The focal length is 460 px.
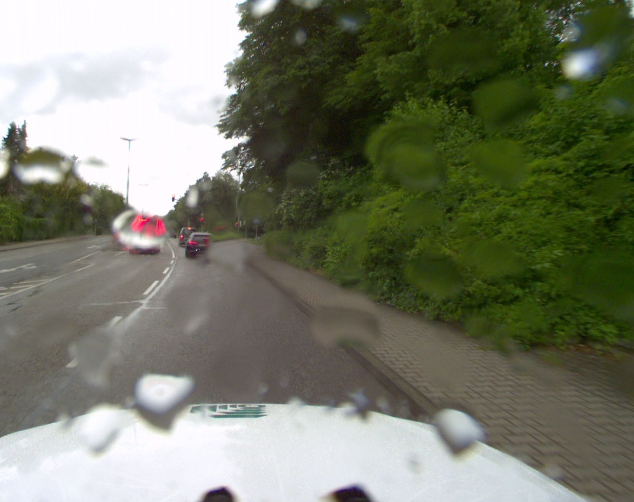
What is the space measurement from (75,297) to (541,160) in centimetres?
984

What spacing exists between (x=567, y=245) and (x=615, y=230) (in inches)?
35.7

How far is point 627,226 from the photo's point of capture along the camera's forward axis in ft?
25.3

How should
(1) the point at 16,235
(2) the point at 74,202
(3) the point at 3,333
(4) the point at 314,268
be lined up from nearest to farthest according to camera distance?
(3) the point at 3,333 < (4) the point at 314,268 < (1) the point at 16,235 < (2) the point at 74,202

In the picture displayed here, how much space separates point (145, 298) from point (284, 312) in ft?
11.7

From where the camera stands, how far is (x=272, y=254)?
27.1 metres

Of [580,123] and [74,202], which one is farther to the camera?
[74,202]

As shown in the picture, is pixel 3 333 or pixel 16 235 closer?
pixel 3 333

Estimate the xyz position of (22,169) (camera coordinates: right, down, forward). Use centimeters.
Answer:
(-3882, -1040, 5380)

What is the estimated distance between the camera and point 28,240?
3921cm

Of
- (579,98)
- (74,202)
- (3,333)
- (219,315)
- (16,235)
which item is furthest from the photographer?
(74,202)

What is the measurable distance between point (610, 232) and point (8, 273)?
16598 millimetres

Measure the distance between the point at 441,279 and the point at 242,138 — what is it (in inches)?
855

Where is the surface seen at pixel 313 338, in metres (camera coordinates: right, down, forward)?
(-0.12, 1.23, 6.85)

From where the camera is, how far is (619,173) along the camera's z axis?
8.23 meters

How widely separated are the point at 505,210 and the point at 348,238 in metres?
5.42

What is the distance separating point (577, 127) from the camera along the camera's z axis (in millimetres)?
9034

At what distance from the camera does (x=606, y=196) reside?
8.10m

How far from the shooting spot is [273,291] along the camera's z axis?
1182 cm

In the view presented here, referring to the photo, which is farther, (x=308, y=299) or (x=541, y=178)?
(x=308, y=299)

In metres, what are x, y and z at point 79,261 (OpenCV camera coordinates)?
(-11.53, 0.54, 20.50)

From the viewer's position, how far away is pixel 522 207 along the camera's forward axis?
27.1 feet

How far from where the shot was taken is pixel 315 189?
69.1 ft
